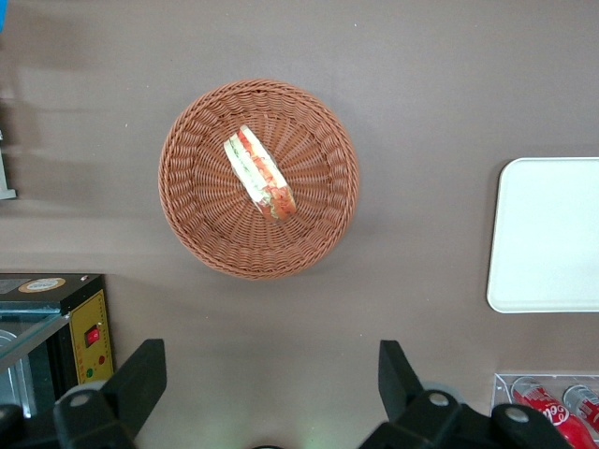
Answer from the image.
> What distance is the spot at (329, 311) from the camera at? Give it in mm.
roughly 636 millimetres
> Which sits in front relative to the camera, the spot at (250, 412) or the spot at (88, 295)?
the spot at (88, 295)
> What is the depth value of the spot at (371, 384)? Give it in mm.
roughly 669 millimetres
> Need depth of the spot at (533, 387) from the camera. Give it in mm.
roughly 637 millimetres
